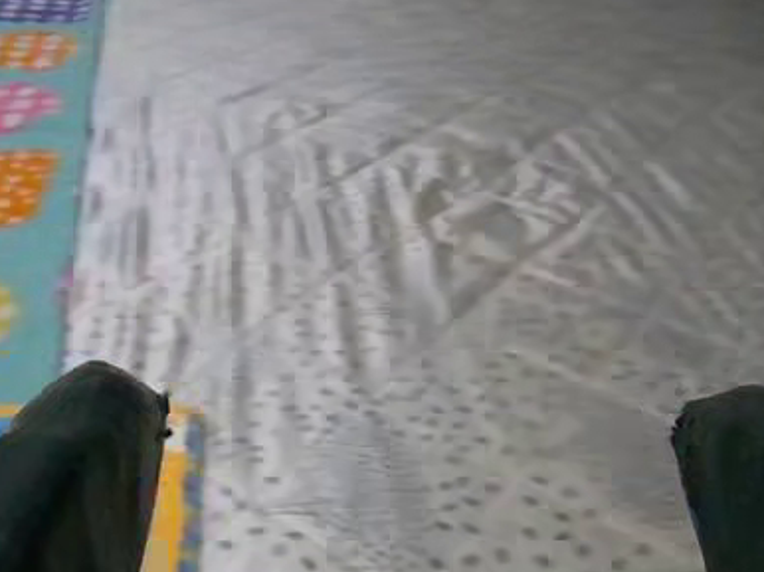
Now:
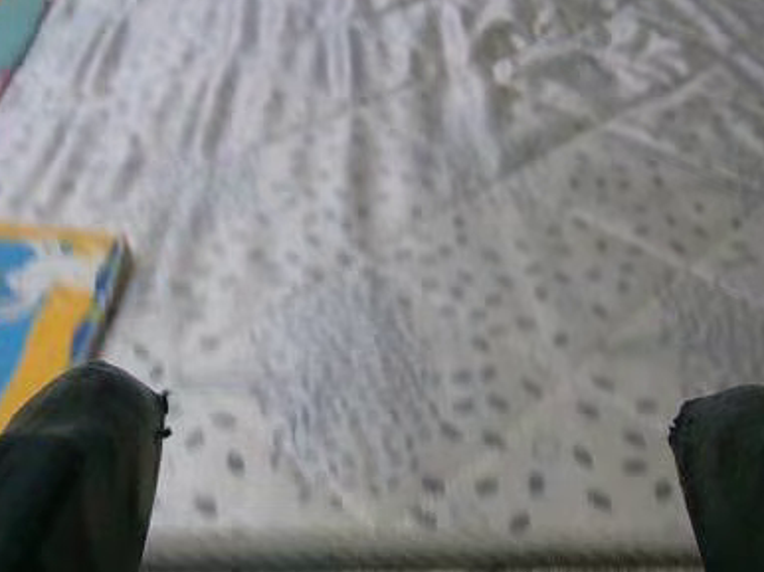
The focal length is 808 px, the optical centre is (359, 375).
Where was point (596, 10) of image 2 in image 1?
[504, 158]
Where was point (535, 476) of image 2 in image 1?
[501, 549]
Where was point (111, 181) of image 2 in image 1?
[170, 358]
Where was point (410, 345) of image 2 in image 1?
[407, 466]
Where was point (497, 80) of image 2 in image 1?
[437, 236]
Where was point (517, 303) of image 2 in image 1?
[475, 426]
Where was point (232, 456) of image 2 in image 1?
[305, 560]
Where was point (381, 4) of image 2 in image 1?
[337, 173]
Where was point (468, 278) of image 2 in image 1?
[438, 410]
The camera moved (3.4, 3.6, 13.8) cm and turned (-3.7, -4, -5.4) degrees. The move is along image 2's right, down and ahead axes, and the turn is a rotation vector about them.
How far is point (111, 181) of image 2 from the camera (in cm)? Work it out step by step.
In image 1: (170, 358)
Lens distortion: small
Corrected for the turn = (170, 358) rotated by (3.7, 4, 5.4) degrees = (233, 291)
Parallax in x = 233 − 111 = 122 px
Pixels from centre = 233 − 359 = -126 px
Depth = (focal length × move right − pixels from centre × move ahead) / parallax = (808 × 3.4 − (-126) × 13.8) / 122 = (2747.2 − (-1738.8)) / 122 = 4486 / 122 = 36.8 cm
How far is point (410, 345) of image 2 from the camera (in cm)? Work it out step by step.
In image 1: (407, 466)
Lens distortion: small
Corrected for the turn = (407, 466) rotated by (3.7, 4, 5.4) degrees = (457, 421)
Parallax in y = 421 − 345 = 76 px
Pixels from centre = 421 − 375 = 46 px
Depth = (focal length × move down − pixels from centre × move ahead) / parallax = (808 × 3.6 − 46 × 13.8) / 76 = (2908.8 − 634.8) / 76 = 2274 / 76 = 29.9 cm
